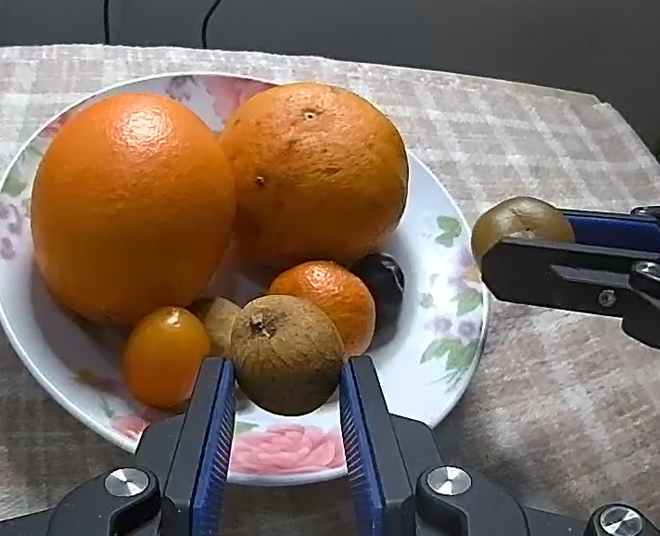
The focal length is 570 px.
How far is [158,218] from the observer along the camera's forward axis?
14.7cm

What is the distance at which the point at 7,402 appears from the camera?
0.158 m

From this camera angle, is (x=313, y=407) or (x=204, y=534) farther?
(x=313, y=407)

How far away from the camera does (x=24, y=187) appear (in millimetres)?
175

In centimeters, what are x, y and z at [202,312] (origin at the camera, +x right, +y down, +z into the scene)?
(-3.8, 1.4, 17.0)

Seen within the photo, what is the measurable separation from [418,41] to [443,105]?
18.7 cm

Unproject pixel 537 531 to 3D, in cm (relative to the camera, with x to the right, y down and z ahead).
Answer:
(3.2, 4.0, 7.6)

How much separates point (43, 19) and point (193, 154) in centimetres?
33.1

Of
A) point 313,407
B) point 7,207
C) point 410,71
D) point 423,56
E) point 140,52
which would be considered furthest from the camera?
point 423,56

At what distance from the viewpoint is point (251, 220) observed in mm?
189

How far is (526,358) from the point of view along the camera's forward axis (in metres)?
0.238

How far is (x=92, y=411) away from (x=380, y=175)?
0.384 ft

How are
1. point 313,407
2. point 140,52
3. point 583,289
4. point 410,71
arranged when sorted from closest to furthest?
point 313,407 < point 583,289 < point 140,52 < point 410,71

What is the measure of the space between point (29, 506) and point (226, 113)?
0.580 ft

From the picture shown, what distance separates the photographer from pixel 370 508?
0.080m

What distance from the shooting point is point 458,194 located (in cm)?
29.7

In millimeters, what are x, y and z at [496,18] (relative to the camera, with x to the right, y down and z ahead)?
(167, -242, 507)

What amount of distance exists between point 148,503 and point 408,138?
27.1 centimetres

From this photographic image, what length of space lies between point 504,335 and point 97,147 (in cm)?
18.2

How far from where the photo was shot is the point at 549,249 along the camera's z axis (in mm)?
150

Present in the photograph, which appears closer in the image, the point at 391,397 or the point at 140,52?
the point at 391,397

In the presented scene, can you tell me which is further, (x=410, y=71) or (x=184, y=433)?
(x=410, y=71)

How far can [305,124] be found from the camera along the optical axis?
0.189m
